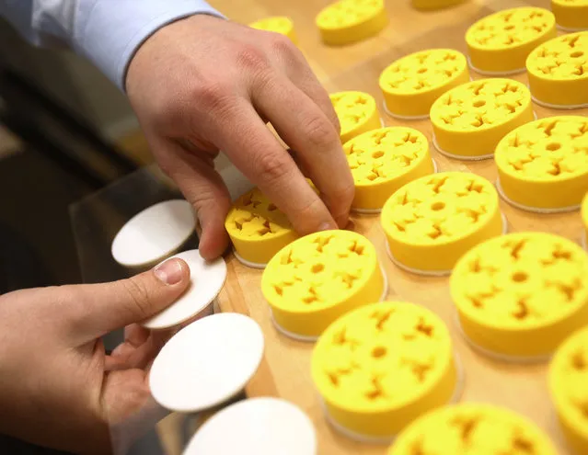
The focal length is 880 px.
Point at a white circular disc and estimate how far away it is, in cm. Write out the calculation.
Location: (206, 362)
Edges: (155, 399), (259, 326)
Apparent size = sqrt((259 - 155)^2 + (399 - 326)^2) = 127 px
Real size: about 6.2 cm
Depth = focal length * real size / apparent size = 880 * 6.2 / 127 = 43.0 cm
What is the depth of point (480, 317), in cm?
40.3
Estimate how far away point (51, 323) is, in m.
0.464
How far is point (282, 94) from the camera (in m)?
0.490
